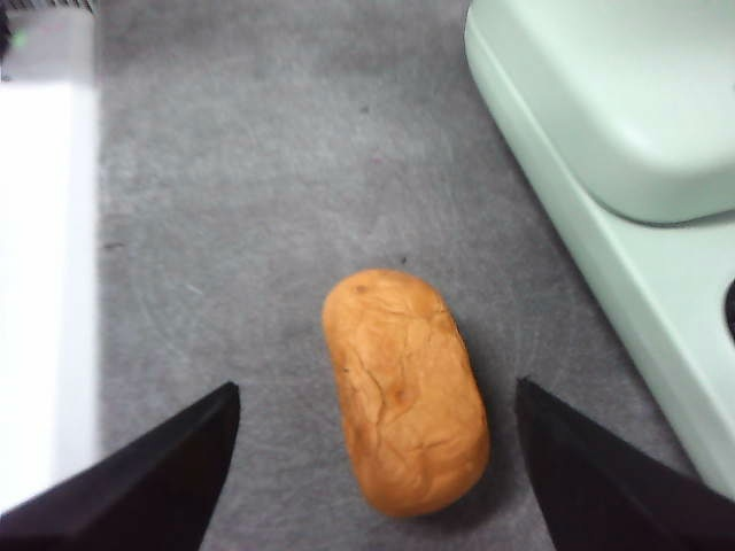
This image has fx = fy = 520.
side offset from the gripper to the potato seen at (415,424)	right by 1.1 centimetres
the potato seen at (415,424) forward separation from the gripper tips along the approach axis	3.2 centimetres
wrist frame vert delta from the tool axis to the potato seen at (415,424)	down by 3.2 centimetres
